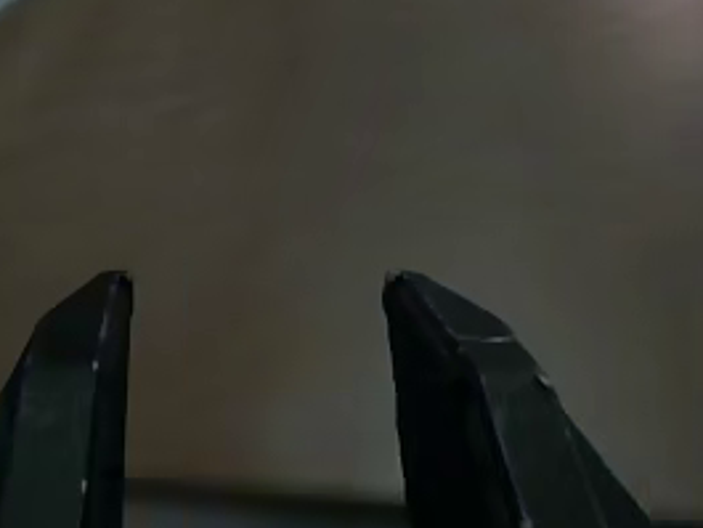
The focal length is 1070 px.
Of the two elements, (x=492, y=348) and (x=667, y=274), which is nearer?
(x=492, y=348)

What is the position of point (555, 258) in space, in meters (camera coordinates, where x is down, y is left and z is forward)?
(-0.002, -0.046, 0.254)

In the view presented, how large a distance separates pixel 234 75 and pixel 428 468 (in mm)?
238

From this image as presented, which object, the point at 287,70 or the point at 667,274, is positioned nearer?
the point at 667,274

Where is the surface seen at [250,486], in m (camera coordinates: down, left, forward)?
(0.044, 0.020, 0.217)

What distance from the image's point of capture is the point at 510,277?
0.251m

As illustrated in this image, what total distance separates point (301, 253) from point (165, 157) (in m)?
0.058

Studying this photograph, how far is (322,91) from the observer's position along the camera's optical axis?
0.311 m

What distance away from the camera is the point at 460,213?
26.8cm

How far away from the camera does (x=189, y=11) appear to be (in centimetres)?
35.2

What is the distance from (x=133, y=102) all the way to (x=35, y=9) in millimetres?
78

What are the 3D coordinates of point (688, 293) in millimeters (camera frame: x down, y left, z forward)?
(6, -71, 243)

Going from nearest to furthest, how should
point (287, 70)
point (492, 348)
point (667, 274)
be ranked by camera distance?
point (492, 348) < point (667, 274) < point (287, 70)

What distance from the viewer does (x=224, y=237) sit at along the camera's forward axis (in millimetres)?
271

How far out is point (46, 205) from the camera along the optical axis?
28.7 centimetres

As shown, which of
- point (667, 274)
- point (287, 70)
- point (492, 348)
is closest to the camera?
point (492, 348)

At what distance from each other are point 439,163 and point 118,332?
192 millimetres

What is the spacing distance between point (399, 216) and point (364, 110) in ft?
0.149

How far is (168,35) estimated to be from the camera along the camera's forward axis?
13.49 inches

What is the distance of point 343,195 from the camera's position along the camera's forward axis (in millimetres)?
278

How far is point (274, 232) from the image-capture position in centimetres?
27.1

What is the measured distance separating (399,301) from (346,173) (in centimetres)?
17.0
